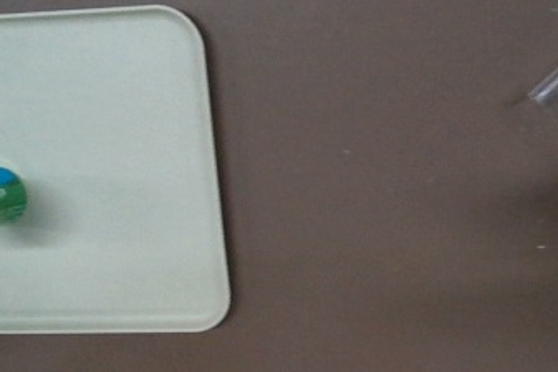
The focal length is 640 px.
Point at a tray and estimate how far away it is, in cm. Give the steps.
Pixel: (96, 86)
Edge pixels: (16, 13), (23, 332)
Size in pixels = √((23 - 16)² + (332 - 13)²) = 319 px
Physical size ≈ 27.5 cm
Distance from the camera = focal length · physical size / size in pixels = 640 · 27.5 / 319 = 55.2 cm
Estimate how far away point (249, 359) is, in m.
0.57
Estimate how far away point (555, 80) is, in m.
0.48
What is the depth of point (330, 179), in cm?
51.6
